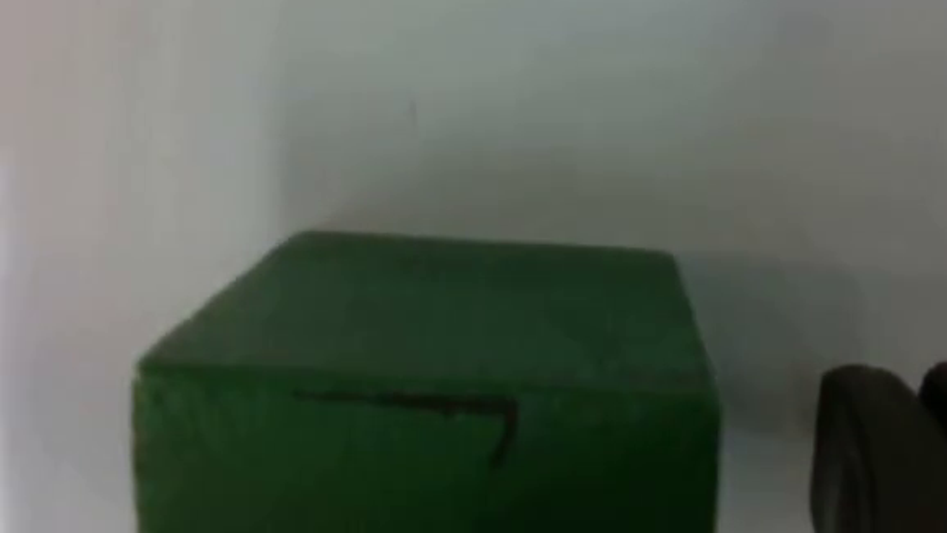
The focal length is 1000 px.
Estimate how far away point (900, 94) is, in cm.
12.7
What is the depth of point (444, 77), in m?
0.132
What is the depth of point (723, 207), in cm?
13.1
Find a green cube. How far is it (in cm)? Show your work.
Pixel: (369, 384)
Endpoints: (136, 382), (711, 382)
Size in pixels = 711 - 136 = 575 px
Actual size ≈ 4.9 cm
Distance from the camera = focal length * actual size / size in pixels = 1000 * 4.9 / 575 = 8.5 cm
